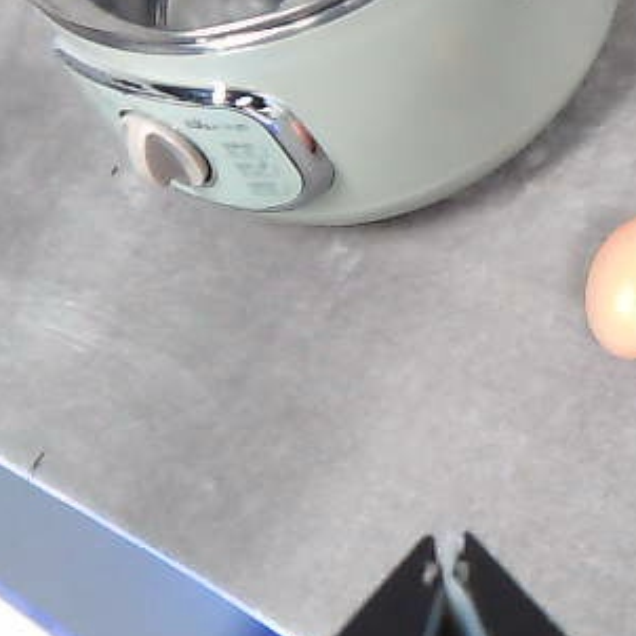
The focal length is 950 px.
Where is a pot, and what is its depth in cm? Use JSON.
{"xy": [302, 47], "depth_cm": 32.2}
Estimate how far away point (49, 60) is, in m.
0.55
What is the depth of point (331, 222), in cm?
42.1
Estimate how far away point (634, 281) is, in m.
0.36
